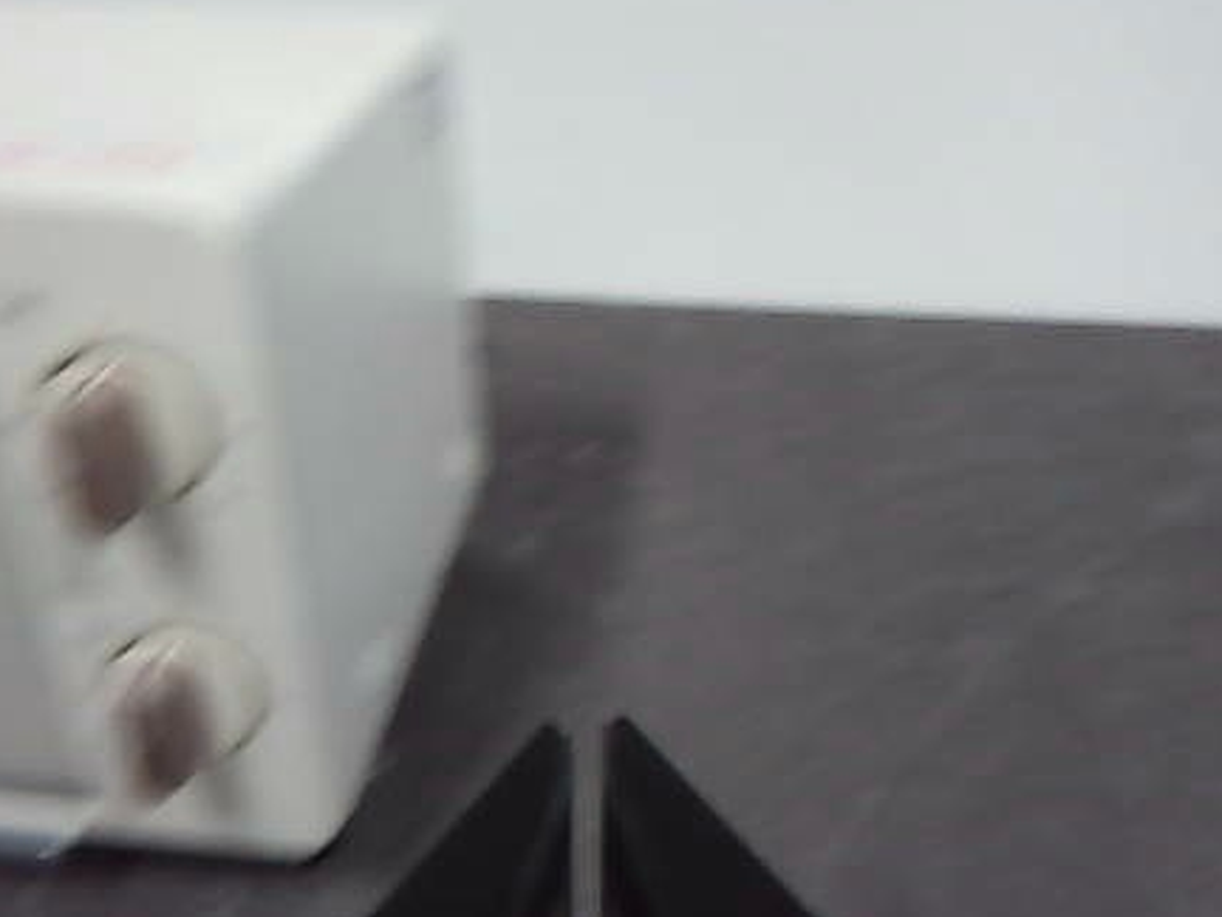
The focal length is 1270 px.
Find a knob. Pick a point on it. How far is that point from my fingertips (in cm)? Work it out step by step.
Where the fingertips would meet: pixel (590, 761), depth ~ 12.3 cm
Knob: pixel (134, 423), depth ~ 26.4 cm
Forward = object depth - fingertip depth = 26.4 - 12.3 = 14.1 cm
Right of the fingertips ~ -9.3 cm
Down from the fingertips ~ -3.6 cm
Distance = sqrt(forward**2 + right**2 + down**2) = sqrt(14.1**2 + (-9.3)**2 + (-3.6)**2) = 17.3 cm
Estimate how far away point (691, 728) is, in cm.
42.1
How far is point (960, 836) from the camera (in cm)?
38.2
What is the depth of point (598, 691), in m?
0.44
